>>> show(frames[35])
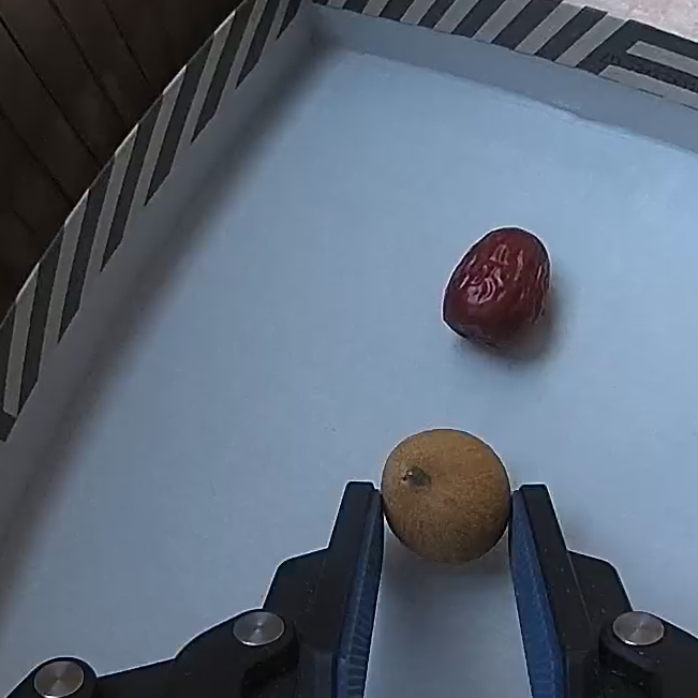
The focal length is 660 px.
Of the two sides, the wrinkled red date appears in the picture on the right.
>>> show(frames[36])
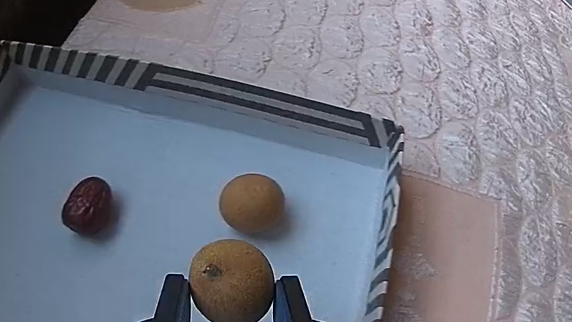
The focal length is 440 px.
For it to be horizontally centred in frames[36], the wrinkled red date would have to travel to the right.
